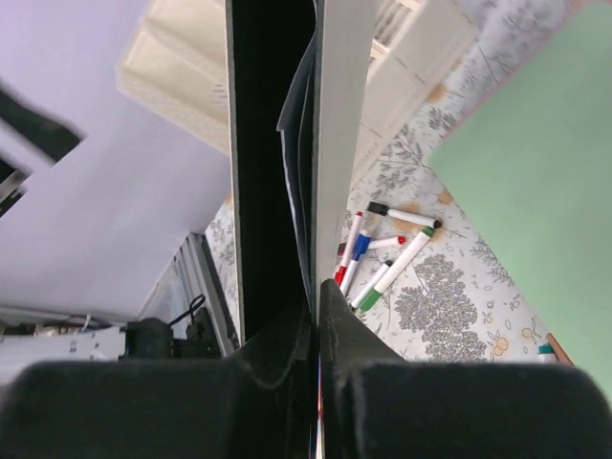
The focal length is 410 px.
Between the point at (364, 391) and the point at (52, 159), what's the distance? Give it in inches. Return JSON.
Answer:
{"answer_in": 12.2}
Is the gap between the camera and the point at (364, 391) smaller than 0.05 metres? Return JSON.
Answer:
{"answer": true}
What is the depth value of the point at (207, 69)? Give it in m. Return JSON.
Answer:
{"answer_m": 0.641}
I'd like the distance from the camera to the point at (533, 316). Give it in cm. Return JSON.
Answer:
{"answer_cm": 35.0}
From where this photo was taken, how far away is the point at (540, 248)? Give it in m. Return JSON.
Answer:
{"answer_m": 0.355}
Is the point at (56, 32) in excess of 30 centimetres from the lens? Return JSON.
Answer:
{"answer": true}
